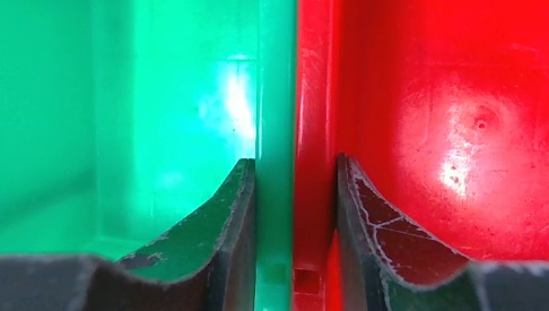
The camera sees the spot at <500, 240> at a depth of 7.8 in.
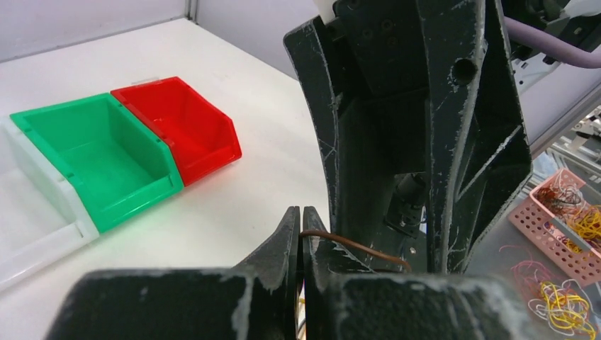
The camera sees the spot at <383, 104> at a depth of 6.2 in.
